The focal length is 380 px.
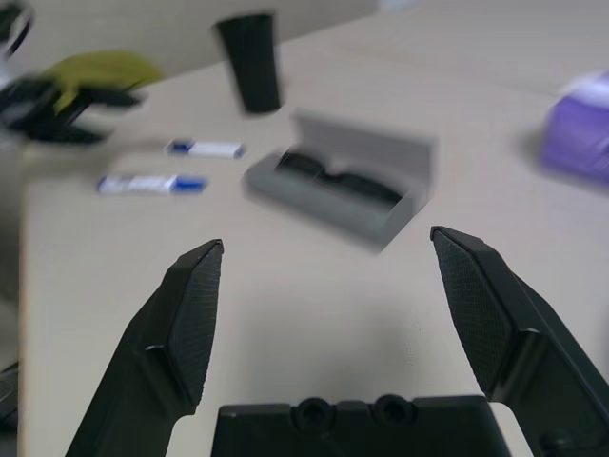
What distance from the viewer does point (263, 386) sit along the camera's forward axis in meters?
0.231

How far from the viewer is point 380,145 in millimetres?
367

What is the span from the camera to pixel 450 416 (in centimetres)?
6.0

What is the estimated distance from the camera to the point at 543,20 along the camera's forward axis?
25.01 inches

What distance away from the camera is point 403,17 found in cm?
75.3

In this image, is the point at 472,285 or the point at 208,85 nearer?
the point at 472,285

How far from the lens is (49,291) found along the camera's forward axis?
0.985 feet

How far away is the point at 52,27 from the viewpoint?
0.822 metres

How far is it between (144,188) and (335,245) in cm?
21.8

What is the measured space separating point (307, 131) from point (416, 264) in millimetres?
216

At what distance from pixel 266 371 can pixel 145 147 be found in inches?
13.67

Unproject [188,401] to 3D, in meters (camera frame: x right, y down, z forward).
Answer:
(-0.027, 0.042, 0.090)

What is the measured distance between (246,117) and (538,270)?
1.235 ft

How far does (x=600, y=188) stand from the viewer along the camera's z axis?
12.92 inches

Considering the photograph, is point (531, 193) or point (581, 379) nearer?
point (581, 379)

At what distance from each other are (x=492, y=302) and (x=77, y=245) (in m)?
0.355

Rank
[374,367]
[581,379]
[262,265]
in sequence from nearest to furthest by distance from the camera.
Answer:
[581,379] → [374,367] → [262,265]

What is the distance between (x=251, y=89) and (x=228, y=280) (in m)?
0.289

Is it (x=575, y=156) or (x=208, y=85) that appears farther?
(x=208, y=85)

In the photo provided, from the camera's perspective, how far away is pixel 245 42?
436mm

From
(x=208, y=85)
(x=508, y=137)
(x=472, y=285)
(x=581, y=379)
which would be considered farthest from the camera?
(x=208, y=85)

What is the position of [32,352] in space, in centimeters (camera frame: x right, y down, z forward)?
(-18.8, 8.8, 26.0)

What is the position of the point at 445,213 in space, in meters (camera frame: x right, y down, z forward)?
(0.127, -0.012, 0.325)
